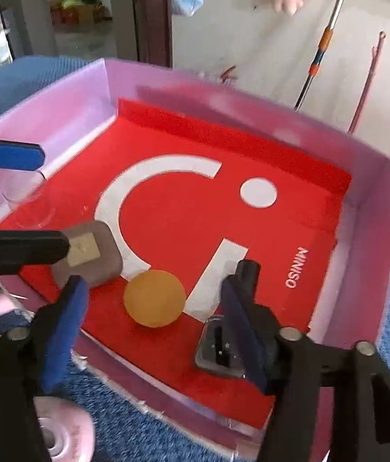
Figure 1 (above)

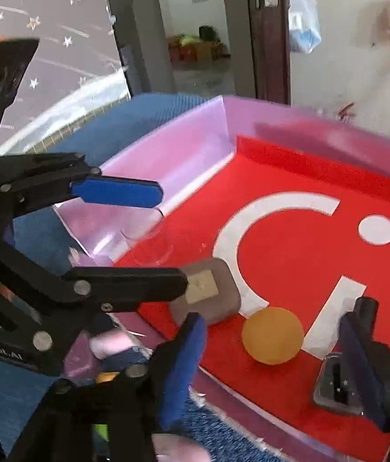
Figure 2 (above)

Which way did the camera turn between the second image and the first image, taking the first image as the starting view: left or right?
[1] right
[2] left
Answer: 2
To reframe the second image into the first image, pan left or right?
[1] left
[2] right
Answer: 2
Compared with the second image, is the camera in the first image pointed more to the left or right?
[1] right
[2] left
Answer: 1
